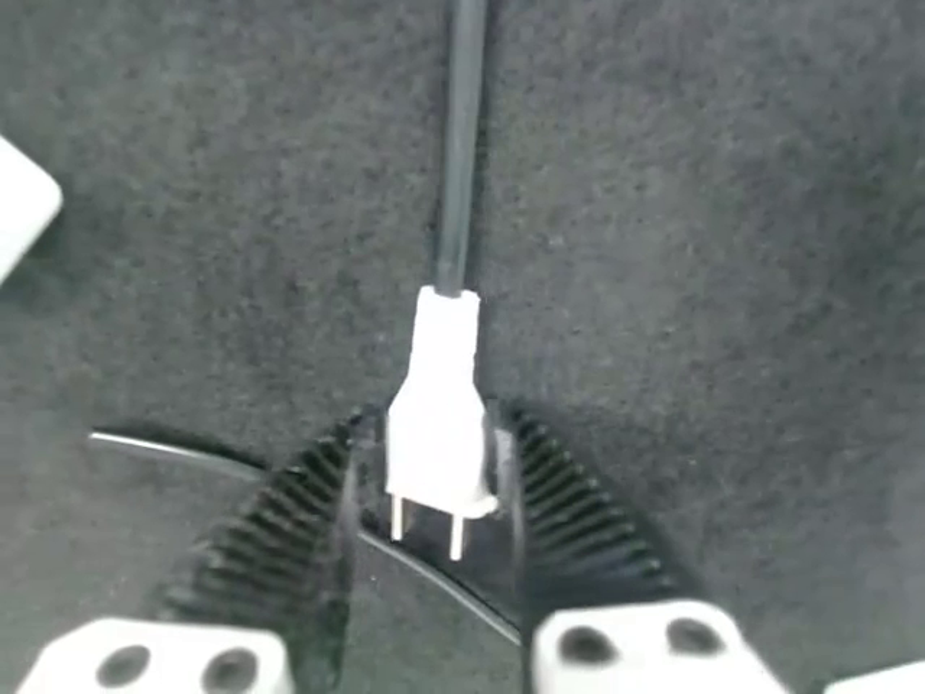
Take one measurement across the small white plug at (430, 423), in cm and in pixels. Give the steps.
Real size ≈ 1.8 cm
Endpoints: (386, 428), (484, 419)
Size in the image = √((484 - 386)² + (428 - 419)²) = 98 px
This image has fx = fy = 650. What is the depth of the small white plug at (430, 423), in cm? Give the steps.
Depth = focal length · real size / size in the image = 650 · 1.8 / 98 = 11.9 cm
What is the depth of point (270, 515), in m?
0.097
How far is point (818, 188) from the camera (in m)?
0.101
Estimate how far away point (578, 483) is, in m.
0.104
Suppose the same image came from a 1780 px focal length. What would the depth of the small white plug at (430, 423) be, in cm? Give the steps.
Depth = focal length · real size / size in the image = 1780 · 1.8 / 98 = 32.7 cm
